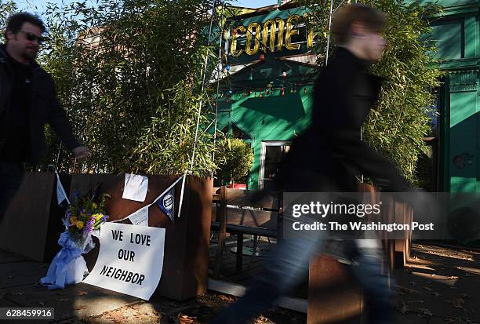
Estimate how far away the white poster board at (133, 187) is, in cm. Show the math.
Edges: (137, 174), (133, 200)
True size ≈ 28.9 cm
Size in pixels = √((137 − 133)² + (200 − 174)²) = 26 px
Focal length ≈ 370 px
Depth = focal length × true size / size in pixels = 370 × 28.9 / 26 = 411.3 cm
